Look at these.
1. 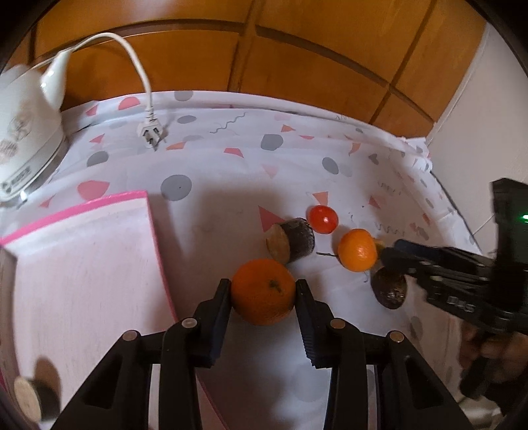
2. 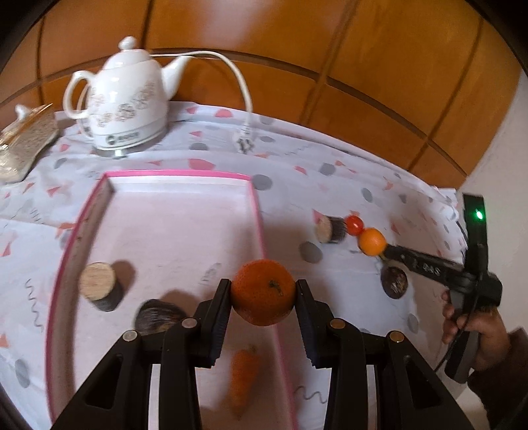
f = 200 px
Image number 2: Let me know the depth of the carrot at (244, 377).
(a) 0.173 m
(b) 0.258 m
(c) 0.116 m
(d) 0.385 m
c
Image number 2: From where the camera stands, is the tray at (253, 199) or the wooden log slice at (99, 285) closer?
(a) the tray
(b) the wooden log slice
b
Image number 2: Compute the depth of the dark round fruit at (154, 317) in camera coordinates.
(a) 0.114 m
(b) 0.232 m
a
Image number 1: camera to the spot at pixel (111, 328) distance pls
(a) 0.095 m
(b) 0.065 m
a
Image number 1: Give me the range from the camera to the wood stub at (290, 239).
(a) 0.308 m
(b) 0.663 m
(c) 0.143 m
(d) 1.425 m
c
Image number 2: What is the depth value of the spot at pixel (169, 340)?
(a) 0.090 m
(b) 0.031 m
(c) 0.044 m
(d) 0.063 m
d
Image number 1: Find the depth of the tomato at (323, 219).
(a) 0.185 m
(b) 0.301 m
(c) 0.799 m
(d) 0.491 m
a
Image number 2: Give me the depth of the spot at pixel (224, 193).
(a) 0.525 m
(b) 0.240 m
b
